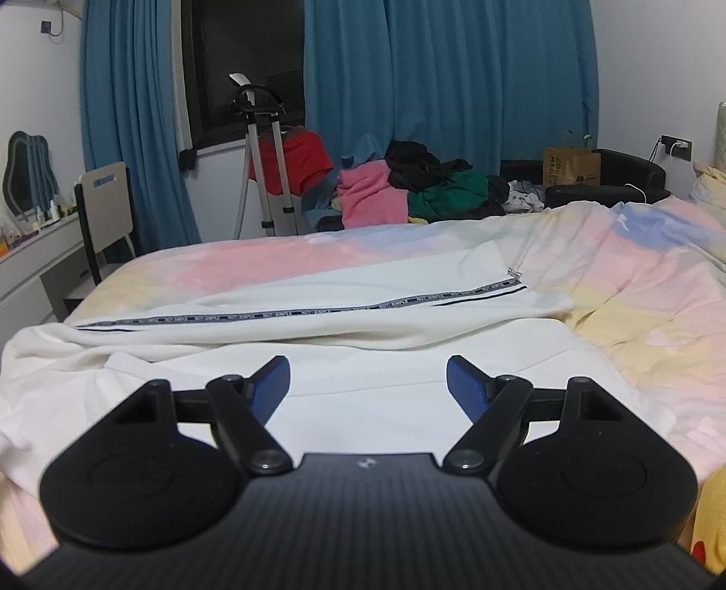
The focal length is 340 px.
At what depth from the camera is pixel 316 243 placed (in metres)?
0.719

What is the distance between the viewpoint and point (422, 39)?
1.377m

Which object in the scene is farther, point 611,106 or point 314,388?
point 611,106

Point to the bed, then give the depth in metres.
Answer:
(635,291), 0.450 metres

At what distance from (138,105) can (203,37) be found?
0.562 meters

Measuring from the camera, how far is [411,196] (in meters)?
1.397

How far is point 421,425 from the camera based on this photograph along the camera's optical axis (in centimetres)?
31.1

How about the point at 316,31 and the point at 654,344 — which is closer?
the point at 654,344

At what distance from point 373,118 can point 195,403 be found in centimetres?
174.2

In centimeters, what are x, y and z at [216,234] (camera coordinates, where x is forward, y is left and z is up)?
(189.4, 93.9, 30.8)

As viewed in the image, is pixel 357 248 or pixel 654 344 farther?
pixel 357 248

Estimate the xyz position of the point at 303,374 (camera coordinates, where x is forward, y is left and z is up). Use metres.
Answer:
(0.387, 0.080, -0.105)

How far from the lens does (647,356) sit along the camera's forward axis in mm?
335

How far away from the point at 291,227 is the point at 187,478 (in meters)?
1.515

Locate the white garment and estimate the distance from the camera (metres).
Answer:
(317, 318), 0.438 metres

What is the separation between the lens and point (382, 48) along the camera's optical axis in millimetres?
1393

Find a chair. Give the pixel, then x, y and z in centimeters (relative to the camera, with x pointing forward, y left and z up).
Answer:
(106, 204), at (114.7, 118.7, 36.4)

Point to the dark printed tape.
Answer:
(290,313)

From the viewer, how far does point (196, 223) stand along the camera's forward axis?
73.44 inches

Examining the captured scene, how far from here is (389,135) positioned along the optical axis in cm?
162.2

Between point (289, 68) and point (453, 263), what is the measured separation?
5.251ft
